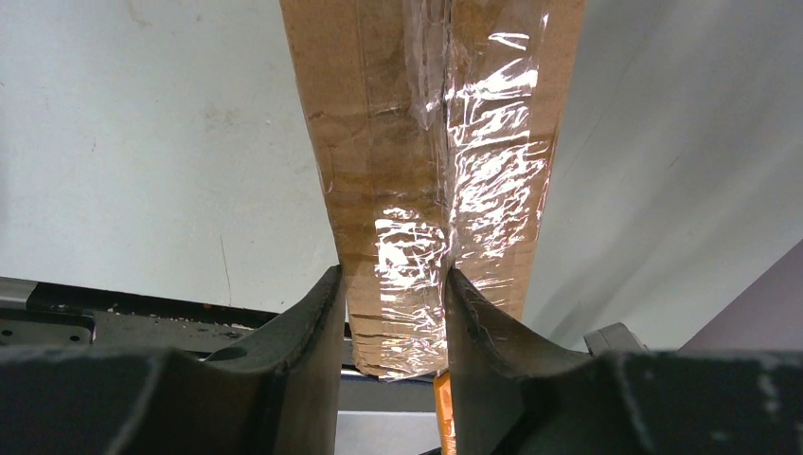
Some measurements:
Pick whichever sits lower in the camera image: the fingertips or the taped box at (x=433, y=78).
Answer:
The fingertips are lower in the camera image.
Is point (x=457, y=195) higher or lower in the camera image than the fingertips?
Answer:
In the camera image, point (x=457, y=195) appears higher than the fingertips.
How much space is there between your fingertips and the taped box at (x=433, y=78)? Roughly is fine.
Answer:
I'd put it at 3 in.
